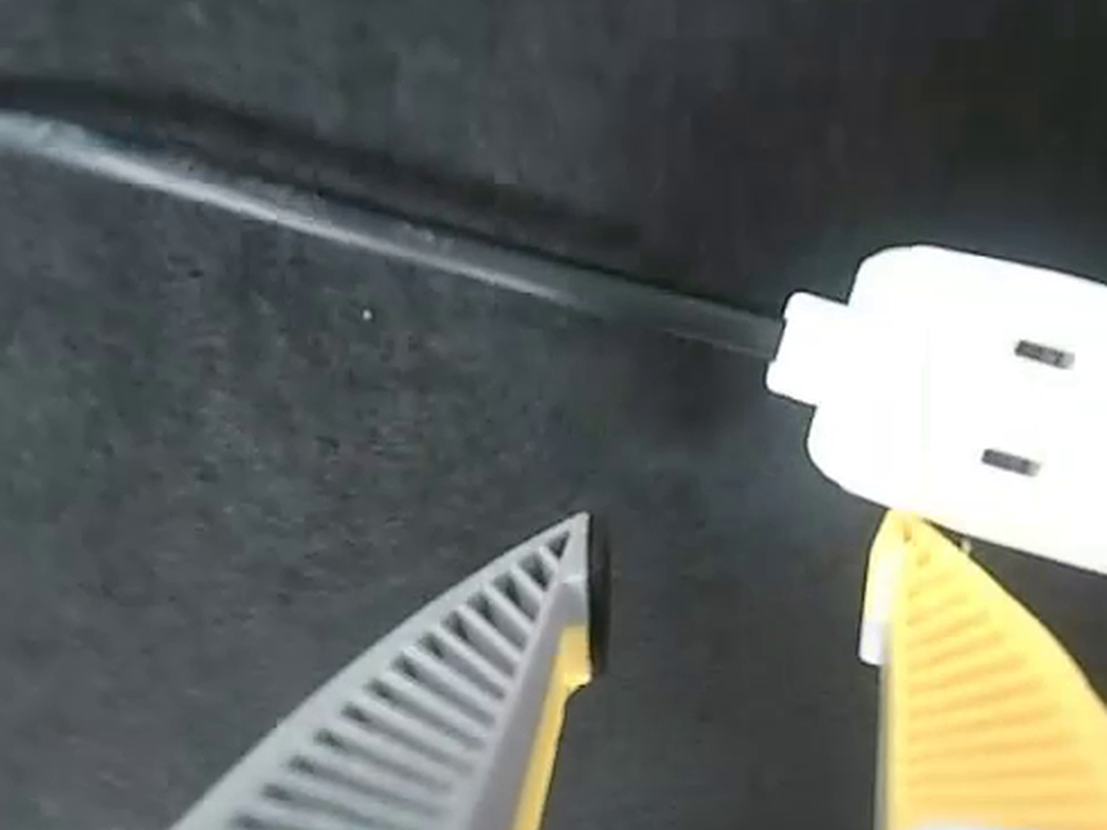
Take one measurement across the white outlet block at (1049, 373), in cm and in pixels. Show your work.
True size ≈ 3.2 cm
Edge pixels: (1001, 542), (1077, 279)
Size in the image = √((1077 − 1001)² + (542 − 279)²) = 274 px
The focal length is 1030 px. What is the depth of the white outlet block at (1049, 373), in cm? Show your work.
Depth = focal length × true size ÷ size in the image = 1030 × 3.2 ÷ 274 = 12.0 cm
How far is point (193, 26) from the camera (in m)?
0.11
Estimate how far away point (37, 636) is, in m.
0.16
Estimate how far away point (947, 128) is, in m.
0.12
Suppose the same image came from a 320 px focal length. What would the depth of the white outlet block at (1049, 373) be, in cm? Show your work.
Depth = focal length × true size ÷ size in the image = 320 × 3.2 ÷ 274 = 3.7 cm
